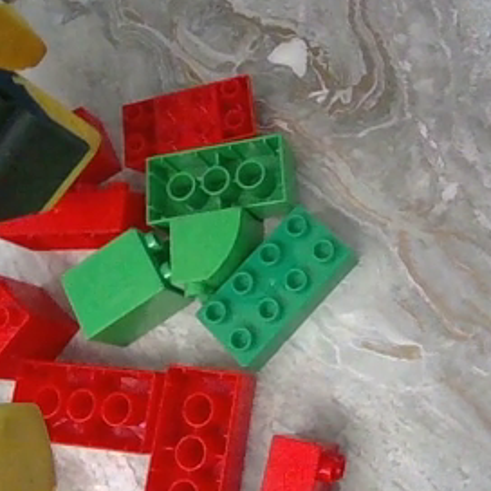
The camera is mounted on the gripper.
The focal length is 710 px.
To get the green lego at (293, 271) onto the green brick at (250, 176), is the required image direction down or up?
up
Given a maximum jaw aperture of 4.9cm, is the green lego at (293, 271) too wide to be grasped between the jaws? True or false?
false
